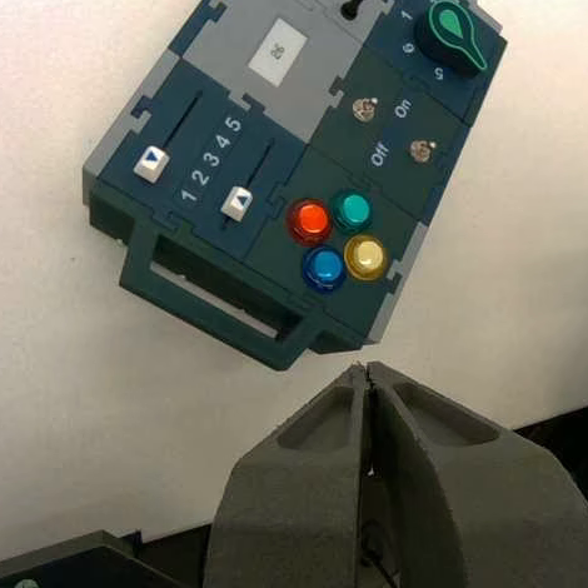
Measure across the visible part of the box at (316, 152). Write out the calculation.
True size ≈ 22.9 cm
Opposite edges: (143, 78), (439, 206)
Size in pixels = sqrt((439 - 143)^2 + (206 - 78)^2) = 322 px
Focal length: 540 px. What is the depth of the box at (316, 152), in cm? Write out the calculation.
Depth = focal length * true size / size in pixels = 540 * 22.9 / 322 = 38.4 cm
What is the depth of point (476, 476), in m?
0.078
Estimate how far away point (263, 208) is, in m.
0.365
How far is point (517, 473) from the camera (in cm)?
7.8
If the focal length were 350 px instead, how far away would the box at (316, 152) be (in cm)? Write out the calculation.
Depth = focal length * true size / size in pixels = 350 * 22.9 / 322 = 24.9 cm
